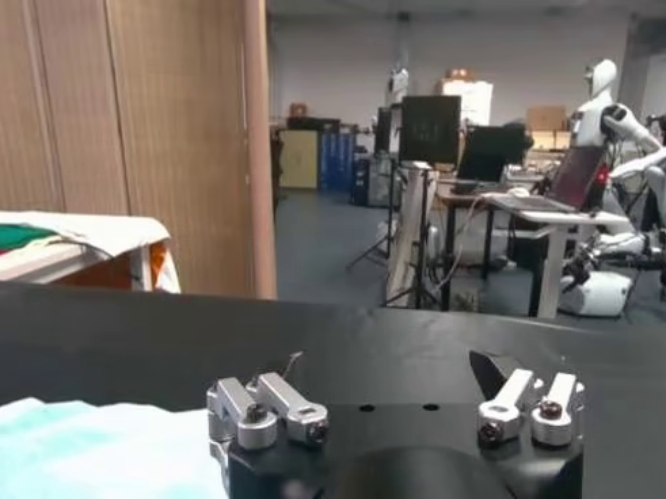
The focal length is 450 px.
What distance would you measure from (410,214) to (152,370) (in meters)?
2.155

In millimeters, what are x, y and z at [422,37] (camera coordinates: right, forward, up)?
(1391, 6821, 3273)

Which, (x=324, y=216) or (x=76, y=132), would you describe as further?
(x=324, y=216)

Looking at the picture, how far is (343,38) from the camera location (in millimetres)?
6920

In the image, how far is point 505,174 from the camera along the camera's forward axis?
315.0cm

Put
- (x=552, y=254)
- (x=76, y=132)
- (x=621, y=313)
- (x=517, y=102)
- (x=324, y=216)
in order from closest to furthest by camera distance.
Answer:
1. (x=552, y=254)
2. (x=76, y=132)
3. (x=621, y=313)
4. (x=324, y=216)
5. (x=517, y=102)

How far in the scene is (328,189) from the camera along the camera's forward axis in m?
7.157

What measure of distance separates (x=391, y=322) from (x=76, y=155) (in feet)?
6.390

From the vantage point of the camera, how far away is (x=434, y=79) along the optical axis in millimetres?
6931

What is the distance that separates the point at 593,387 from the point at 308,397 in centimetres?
30.8

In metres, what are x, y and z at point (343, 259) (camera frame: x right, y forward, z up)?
(0.103, 3.930, -0.090)

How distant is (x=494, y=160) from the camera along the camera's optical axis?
3.176 metres

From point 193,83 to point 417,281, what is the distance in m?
1.428

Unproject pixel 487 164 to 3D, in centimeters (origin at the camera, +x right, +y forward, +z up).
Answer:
(113.7, 320.1, 62.1)

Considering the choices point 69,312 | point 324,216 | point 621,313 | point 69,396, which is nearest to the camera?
point 69,396

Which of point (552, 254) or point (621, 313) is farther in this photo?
point (621, 313)

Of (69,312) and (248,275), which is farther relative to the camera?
(248,275)

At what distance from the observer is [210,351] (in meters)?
0.542

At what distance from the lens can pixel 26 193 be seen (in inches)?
85.99

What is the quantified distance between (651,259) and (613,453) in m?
1.169

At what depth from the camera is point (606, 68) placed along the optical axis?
2496 millimetres

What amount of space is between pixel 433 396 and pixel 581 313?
2.620 meters

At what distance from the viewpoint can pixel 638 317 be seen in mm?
2650
